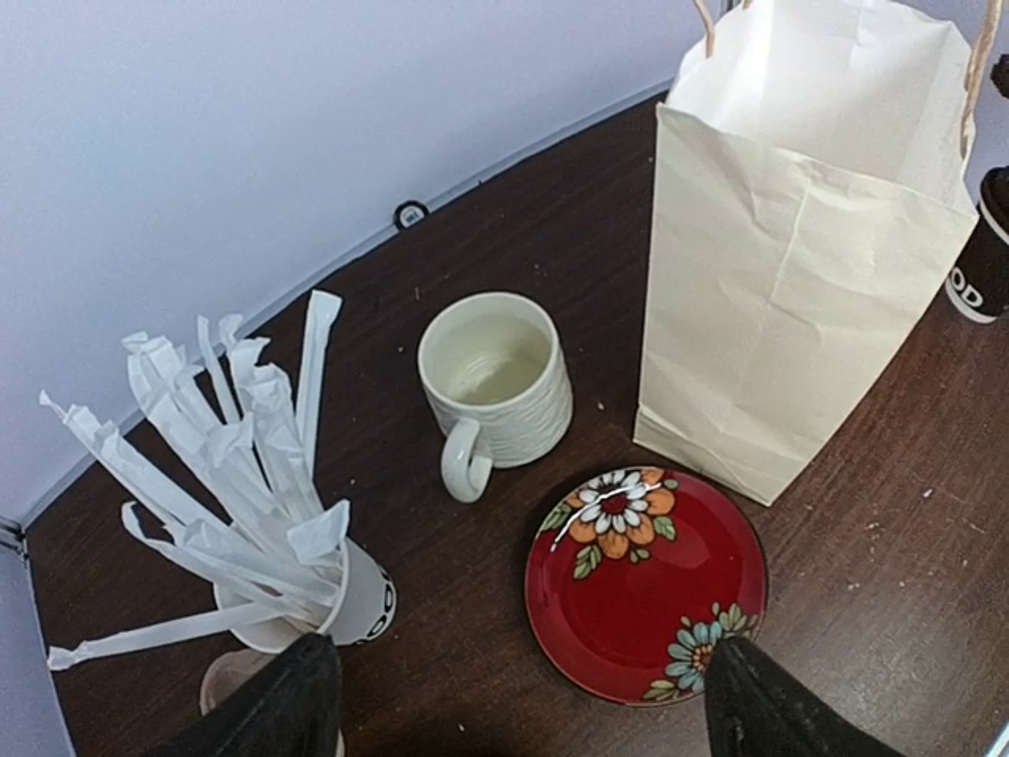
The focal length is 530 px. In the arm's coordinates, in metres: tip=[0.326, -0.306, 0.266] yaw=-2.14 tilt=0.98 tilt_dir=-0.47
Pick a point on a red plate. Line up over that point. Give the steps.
Red plate: pixel (645, 587)
Going straight down, the gripper lands at: (577, 679)
Offset right in the image ~ 0.045 m
Offset up in the image ~ 0.058 m
Image right, in the arm's axes = (cos(yaw), sin(yaw)) = (cos(-2.14), sin(-2.14)) = (-0.539, -0.842)
Image up, in the arm's axes = (-sin(yaw), cos(yaw)) = (0.842, -0.539)
Move = offset right * image right + offset up * image up = 0.045 * (-0.539, -0.842) + 0.058 * (0.842, -0.539) = (0.025, -0.069) m
New position = tip + move = (0.326, -0.306) + (0.025, -0.069) = (0.351, -0.375) m
Length of the move = sqrt(0.025**2 + (-0.069)**2) = 0.073 m
Already lined up (within 0.02 m)? 0.073 >= 0.02, so no
